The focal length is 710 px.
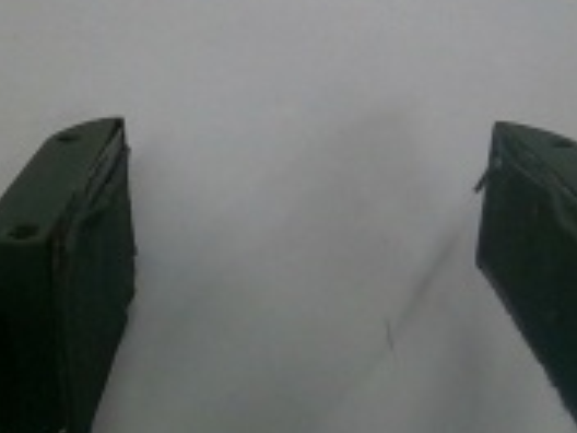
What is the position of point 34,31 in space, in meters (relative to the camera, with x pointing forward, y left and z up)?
(0.115, 0.042, 0.031)

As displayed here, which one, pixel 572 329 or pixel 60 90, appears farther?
pixel 60 90

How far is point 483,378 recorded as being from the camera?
0.12 m

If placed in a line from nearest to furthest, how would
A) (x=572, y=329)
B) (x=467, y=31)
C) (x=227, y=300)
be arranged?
(x=572, y=329)
(x=227, y=300)
(x=467, y=31)

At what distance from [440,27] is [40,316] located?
93 millimetres

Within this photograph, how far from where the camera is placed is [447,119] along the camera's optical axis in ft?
0.42

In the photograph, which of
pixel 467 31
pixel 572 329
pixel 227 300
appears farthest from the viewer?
pixel 467 31

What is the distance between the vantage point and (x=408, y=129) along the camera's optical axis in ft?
0.41

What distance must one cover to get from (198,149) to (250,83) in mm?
15

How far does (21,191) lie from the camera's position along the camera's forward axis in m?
0.08

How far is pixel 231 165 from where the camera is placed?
0.383 ft

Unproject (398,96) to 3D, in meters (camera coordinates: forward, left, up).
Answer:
(0.127, -0.019, 0.021)

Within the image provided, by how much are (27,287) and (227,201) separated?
0.05 meters

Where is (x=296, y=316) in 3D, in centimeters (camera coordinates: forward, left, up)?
(11.4, -0.1, -1.6)

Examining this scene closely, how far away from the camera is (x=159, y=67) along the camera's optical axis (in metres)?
0.12

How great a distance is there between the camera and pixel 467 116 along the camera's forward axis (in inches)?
5.07

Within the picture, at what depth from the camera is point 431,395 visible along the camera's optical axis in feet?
0.38

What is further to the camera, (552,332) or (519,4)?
(519,4)

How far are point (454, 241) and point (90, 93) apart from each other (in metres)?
0.07

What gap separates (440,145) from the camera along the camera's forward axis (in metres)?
0.13

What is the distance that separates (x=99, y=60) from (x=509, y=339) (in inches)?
3.24

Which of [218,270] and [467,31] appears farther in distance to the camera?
[467,31]
